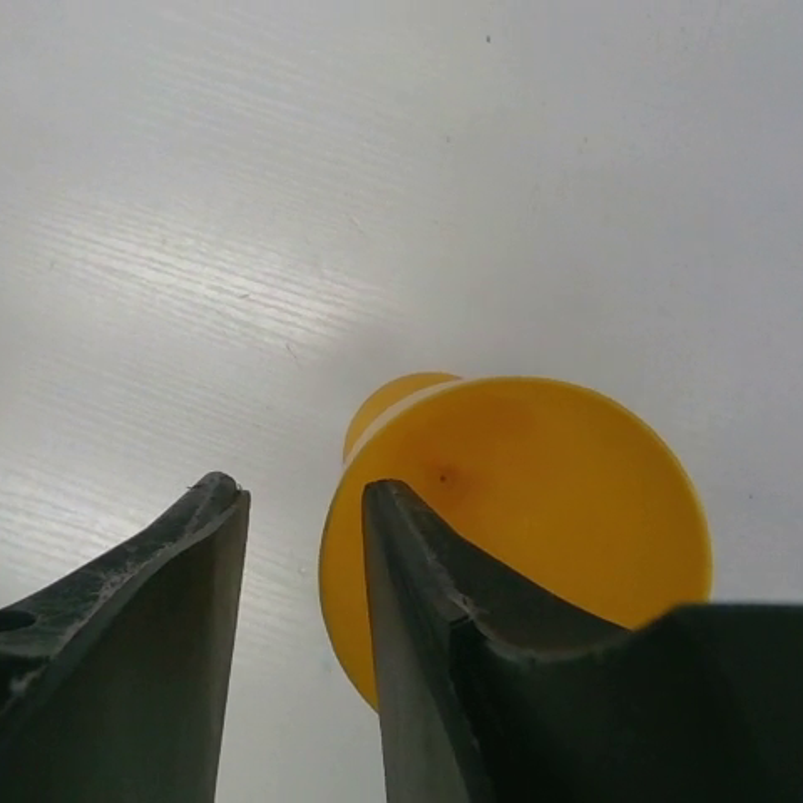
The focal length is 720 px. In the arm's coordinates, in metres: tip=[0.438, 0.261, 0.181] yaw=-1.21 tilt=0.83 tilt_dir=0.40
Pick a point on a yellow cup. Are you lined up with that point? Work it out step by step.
Yellow cup: pixel (547, 475)
Where the gripper would land if lowered vertically: (325, 421)
Error right in the picture ≈ 0.053 m
Error up in the picture ≈ 0.001 m
Picture right, in the arm's axes = (cos(yaw), sin(yaw)) = (cos(-1.21), sin(-1.21)) = (0.353, -0.936)
Picture up, in the arm's axes = (-sin(yaw), cos(yaw)) = (0.936, 0.353)
Move = error right × picture right + error up × picture up = 0.053 × (0.353, -0.936) + 0.001 × (0.936, 0.353) = (0.020, -0.049) m
Target = tip + move = (0.438, 0.261) + (0.020, -0.049) = (0.458, 0.212) m
Length of the move = √(0.020² + (-0.049)²) = 0.053 m
Lined up (within 0.02 m)? 0.053 ≥ 0.02, so no
